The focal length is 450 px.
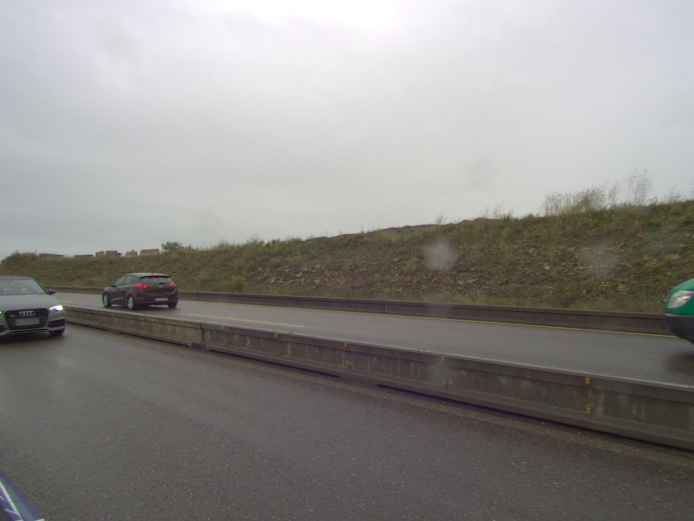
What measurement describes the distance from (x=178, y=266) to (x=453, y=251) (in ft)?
94.3

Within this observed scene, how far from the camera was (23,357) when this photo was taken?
819 cm

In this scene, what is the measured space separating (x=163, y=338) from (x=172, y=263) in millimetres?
37005

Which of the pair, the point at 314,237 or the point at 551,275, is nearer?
the point at 551,275

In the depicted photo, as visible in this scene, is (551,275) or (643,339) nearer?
(643,339)

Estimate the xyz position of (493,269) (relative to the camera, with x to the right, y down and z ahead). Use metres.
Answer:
(7.01, 0.43, 21.22)

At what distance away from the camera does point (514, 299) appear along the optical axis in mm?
16993

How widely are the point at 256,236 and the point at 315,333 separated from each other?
96.6ft

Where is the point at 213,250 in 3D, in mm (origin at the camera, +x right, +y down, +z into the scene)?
(-12706, -896, 42803)

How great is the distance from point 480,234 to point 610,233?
22.0 ft

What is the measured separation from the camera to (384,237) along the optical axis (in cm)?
2911

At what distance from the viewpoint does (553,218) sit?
23177 mm

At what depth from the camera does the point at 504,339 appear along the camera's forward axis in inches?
370

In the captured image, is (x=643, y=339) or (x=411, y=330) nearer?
(x=643, y=339)

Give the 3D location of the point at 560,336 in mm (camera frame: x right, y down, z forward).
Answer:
(4690, 1630, 9738)

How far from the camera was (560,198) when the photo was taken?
925 inches

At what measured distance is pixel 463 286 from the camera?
68.5 ft

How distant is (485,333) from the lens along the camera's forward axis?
10.4 metres

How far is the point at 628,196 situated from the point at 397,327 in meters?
16.9

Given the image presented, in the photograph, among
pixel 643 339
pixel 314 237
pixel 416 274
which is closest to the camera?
pixel 643 339

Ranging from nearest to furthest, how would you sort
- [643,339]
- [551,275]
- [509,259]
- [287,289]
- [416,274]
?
[643,339] → [551,275] → [509,259] → [416,274] → [287,289]

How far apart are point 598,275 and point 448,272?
680 cm

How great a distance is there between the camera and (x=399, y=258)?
86.5ft
